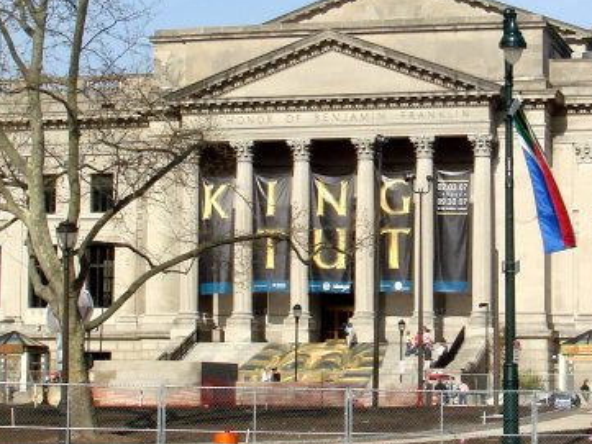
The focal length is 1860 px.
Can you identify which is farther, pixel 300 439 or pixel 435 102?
pixel 435 102

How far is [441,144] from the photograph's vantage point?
7799cm

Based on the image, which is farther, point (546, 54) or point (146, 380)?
point (546, 54)

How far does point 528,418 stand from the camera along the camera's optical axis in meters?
49.8

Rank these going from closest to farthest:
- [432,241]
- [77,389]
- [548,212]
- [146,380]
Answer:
[548,212] → [77,389] → [146,380] → [432,241]

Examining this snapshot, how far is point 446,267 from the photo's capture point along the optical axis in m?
75.0

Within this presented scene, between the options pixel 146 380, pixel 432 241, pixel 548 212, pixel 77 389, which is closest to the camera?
pixel 548 212

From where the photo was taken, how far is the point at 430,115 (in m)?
76.3

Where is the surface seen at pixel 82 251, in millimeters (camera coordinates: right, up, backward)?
(-5088, -705, -45066)

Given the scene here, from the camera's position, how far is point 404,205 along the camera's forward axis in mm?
75566

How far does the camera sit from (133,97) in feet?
155

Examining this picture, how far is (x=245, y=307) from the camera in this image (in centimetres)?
7727

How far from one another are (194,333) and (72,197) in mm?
33226

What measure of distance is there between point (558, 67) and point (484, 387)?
1801 cm

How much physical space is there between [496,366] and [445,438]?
30.2 m

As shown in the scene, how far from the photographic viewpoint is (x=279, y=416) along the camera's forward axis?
4604 cm

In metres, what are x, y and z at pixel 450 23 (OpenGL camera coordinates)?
(6.47, 8.34, -77.92)

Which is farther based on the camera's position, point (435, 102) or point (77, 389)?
point (435, 102)

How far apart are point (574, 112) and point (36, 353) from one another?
2508 centimetres

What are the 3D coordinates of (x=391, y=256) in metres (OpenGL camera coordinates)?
(3.86, -1.40, -75.56)

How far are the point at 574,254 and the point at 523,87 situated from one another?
25.2ft

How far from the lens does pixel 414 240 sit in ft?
245

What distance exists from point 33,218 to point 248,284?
3287 centimetres
